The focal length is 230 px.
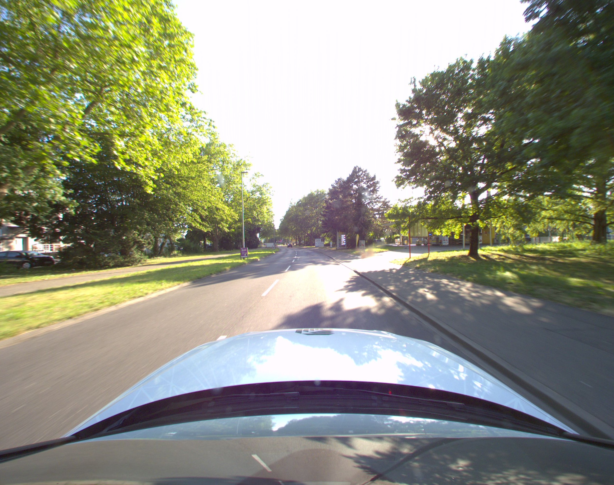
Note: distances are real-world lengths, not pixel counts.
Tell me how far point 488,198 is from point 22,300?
62.3 feet

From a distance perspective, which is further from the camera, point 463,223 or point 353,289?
point 463,223

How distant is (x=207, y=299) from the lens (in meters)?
6.45

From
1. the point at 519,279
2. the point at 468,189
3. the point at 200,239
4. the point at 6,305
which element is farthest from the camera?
the point at 200,239

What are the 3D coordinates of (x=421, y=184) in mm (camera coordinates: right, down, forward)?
(6132, -3087, 12751)

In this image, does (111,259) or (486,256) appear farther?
(111,259)

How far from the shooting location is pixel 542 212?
61.1ft

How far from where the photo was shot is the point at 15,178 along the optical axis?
35.3 feet

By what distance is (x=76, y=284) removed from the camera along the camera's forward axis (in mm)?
8628

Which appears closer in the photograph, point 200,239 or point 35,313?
point 35,313

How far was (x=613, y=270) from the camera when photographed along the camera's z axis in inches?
306

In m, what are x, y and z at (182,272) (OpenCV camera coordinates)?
(-6.41, 1.56, 11.45)

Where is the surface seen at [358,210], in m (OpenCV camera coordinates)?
(7.82, -4.94, 37.75)

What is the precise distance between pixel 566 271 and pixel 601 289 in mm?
3616

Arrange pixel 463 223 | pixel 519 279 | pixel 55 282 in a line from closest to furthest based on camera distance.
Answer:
pixel 519 279 → pixel 55 282 → pixel 463 223

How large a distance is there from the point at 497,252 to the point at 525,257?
6225mm

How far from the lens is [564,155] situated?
5.26 meters

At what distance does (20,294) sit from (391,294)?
11.3 m

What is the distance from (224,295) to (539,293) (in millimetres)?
8166

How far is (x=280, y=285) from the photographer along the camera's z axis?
8.20m

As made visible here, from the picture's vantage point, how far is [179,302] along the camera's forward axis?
20.6 ft

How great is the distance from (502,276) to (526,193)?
8188 millimetres

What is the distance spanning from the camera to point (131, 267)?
16260 mm
